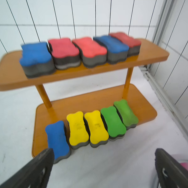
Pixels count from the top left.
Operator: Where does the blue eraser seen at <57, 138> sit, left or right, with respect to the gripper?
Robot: left
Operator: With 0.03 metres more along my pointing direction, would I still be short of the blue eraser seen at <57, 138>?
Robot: yes
